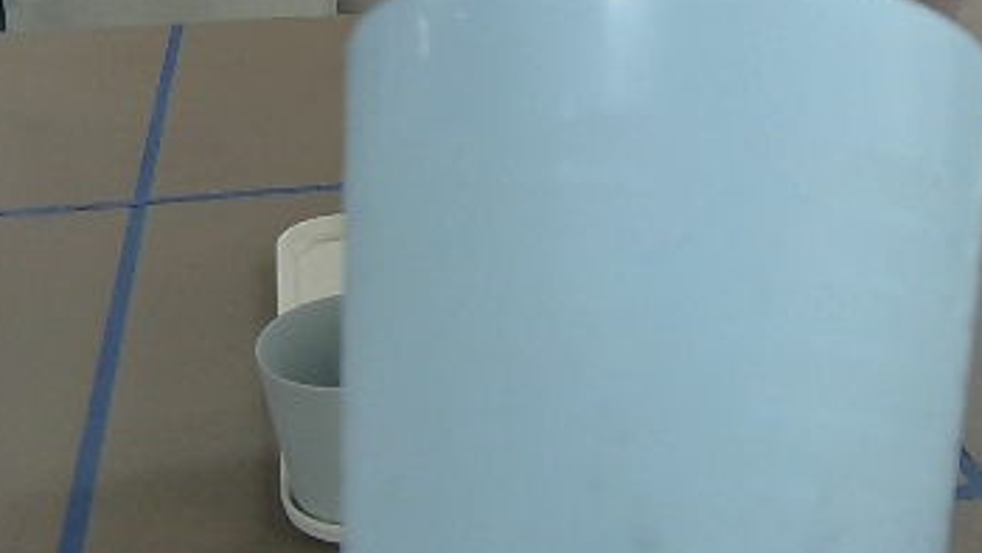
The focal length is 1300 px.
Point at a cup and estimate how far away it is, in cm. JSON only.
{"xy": [669, 189], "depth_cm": 12.4}
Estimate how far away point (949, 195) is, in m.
0.139
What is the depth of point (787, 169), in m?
0.127
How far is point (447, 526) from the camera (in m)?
0.131
